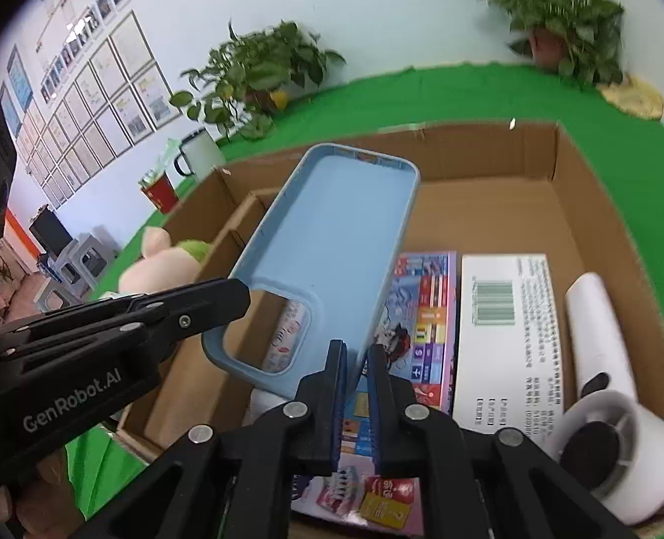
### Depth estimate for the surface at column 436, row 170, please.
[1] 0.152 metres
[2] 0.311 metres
2

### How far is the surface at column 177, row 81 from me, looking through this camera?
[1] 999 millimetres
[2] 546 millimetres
1

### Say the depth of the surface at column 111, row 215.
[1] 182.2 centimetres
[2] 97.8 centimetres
1

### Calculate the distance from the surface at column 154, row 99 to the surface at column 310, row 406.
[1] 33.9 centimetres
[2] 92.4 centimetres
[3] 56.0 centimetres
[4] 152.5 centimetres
4

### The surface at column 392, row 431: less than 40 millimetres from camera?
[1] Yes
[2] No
2

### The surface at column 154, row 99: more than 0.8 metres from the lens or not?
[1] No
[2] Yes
2

